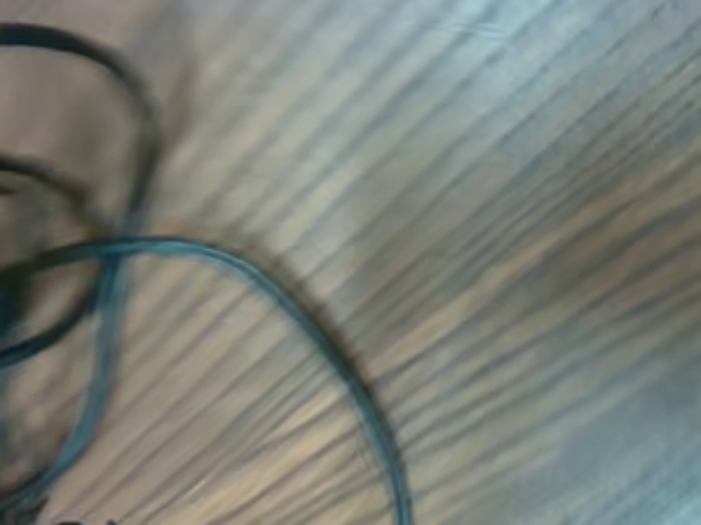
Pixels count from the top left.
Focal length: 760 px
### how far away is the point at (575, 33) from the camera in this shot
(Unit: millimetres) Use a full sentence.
Measured from the camera, the point at (575, 33) is 190 millimetres away.

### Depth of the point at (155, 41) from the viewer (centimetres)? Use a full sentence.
Seen from the camera, the point at (155, 41) lies at a depth of 22.3 centimetres.

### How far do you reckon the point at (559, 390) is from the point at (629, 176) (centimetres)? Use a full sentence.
Measured point to point, the point at (559, 390) and the point at (629, 176) are 6.3 centimetres apart.

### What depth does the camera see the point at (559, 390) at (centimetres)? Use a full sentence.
The point at (559, 390) appears at a camera distance of 20.8 centimetres.

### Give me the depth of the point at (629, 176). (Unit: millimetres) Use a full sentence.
Looking through the camera, the point at (629, 176) is about 192 millimetres away.

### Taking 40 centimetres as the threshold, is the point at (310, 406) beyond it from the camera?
nope

